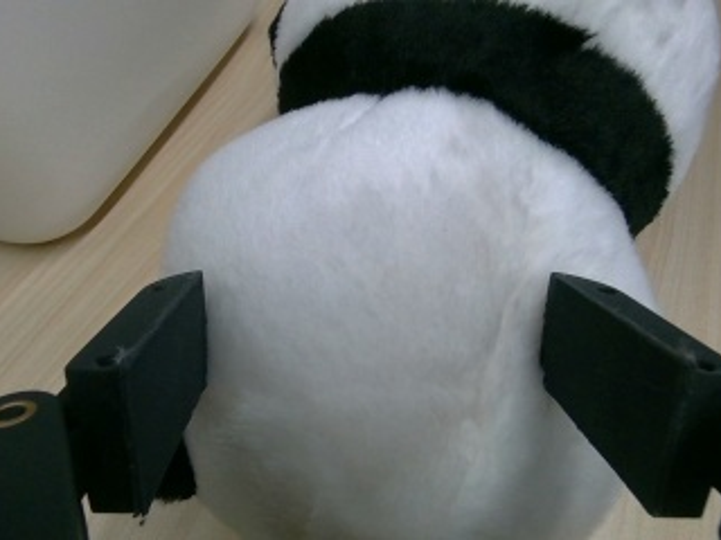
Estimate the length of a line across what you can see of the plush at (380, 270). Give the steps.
True span ≈ 10.2 cm
Opposite edges: (165, 270), (643, 270)
Apparent span = 643 - 165 = 478 px
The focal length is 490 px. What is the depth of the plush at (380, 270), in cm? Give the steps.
Depth = focal length × true span / apparent span = 490 × 10.2 / 478 = 10.5 cm
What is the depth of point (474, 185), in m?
0.09
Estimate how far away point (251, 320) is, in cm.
9.4
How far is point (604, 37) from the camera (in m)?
0.12
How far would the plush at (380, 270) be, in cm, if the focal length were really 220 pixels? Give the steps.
Depth = focal length × true span / apparent span = 220 × 10.2 / 478 = 4.7 cm
